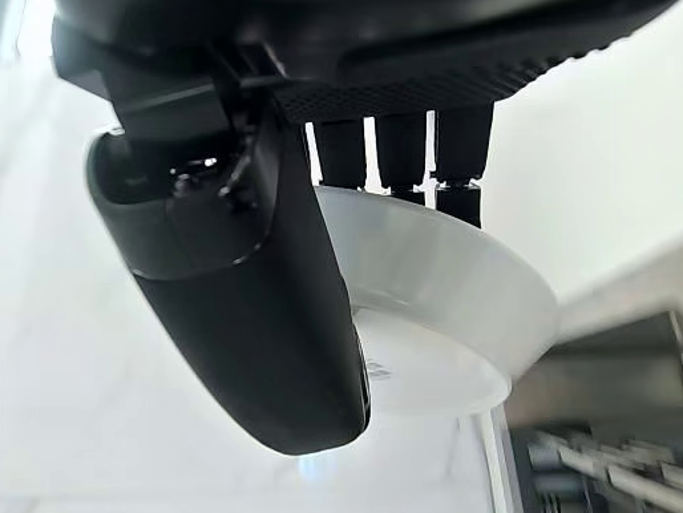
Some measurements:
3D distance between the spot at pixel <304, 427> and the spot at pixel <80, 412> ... 27 inches
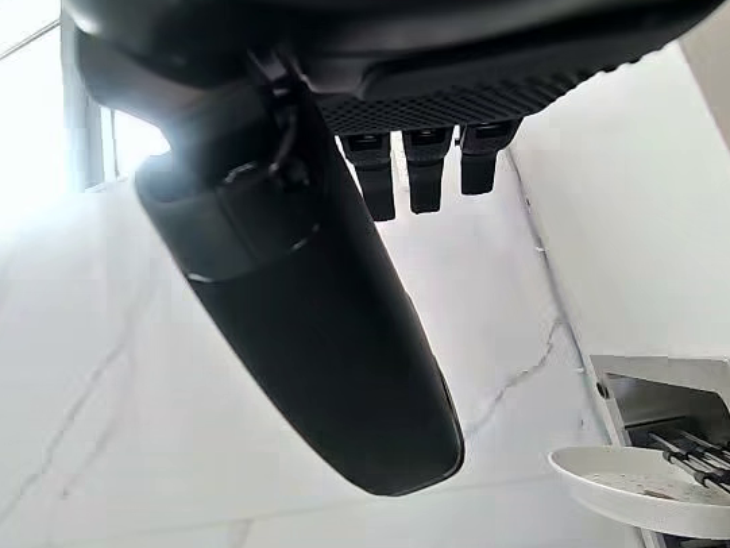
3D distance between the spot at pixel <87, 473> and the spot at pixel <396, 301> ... 46 inches
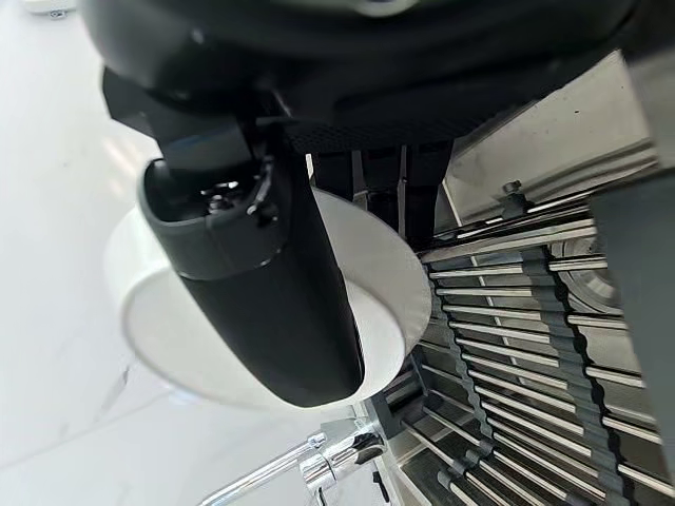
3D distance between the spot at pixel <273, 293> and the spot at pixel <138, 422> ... 20 inches
